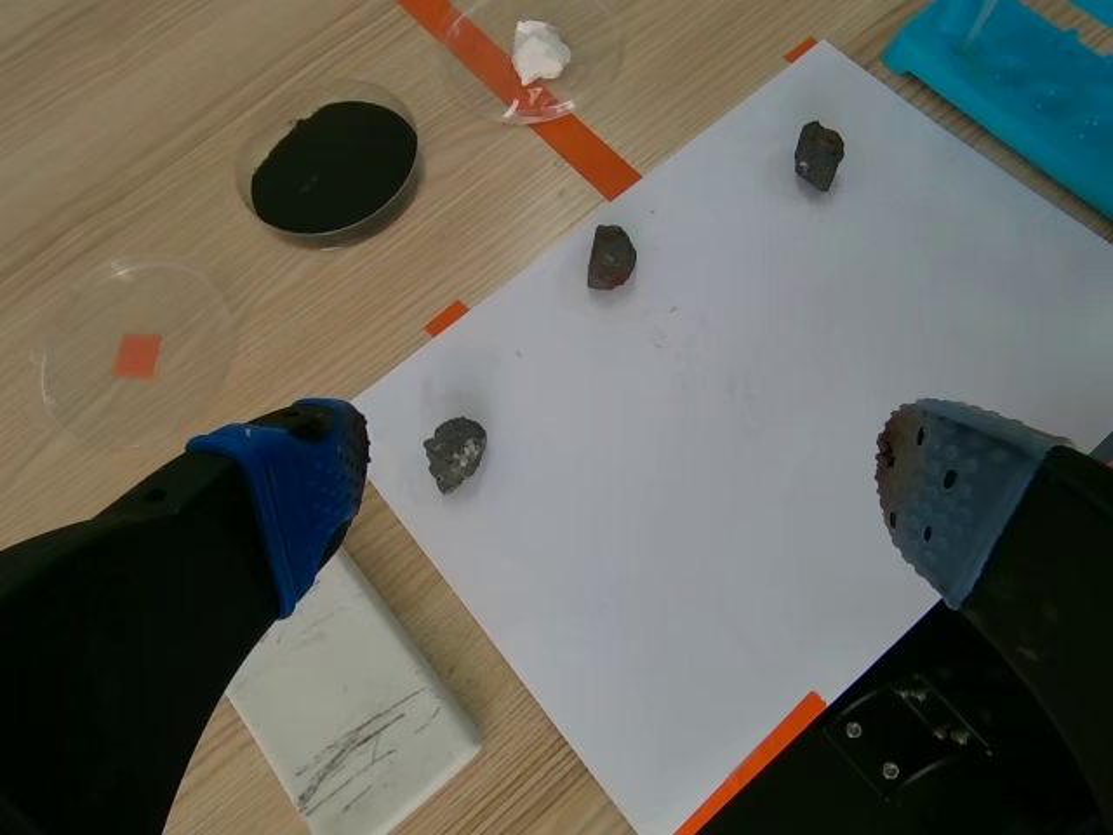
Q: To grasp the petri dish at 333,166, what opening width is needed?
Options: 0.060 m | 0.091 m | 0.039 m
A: 0.091 m
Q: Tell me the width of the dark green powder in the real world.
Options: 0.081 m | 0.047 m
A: 0.081 m
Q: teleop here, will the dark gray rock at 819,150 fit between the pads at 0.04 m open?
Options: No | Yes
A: Yes
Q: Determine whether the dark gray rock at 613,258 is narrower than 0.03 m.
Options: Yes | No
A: Yes
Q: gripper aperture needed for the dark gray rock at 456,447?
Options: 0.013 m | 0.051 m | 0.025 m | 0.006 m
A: 0.025 m
